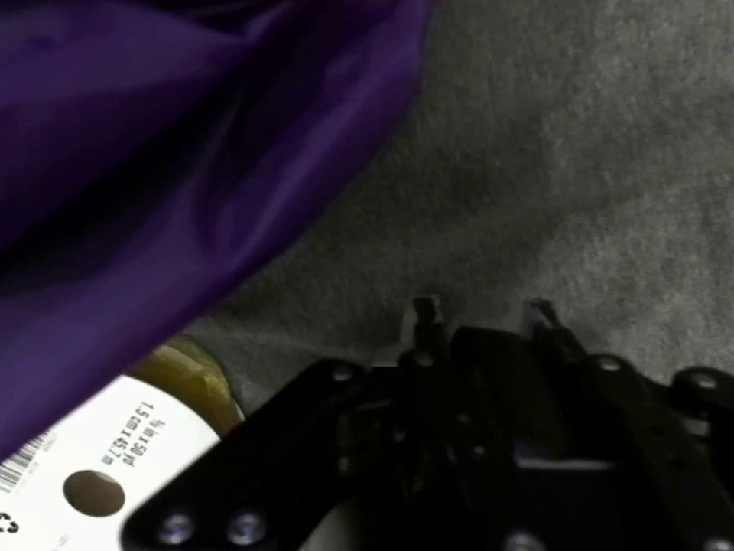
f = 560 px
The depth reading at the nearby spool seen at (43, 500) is 0.20 m.
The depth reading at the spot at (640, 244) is 0.18 m.
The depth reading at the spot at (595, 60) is 0.16 m.
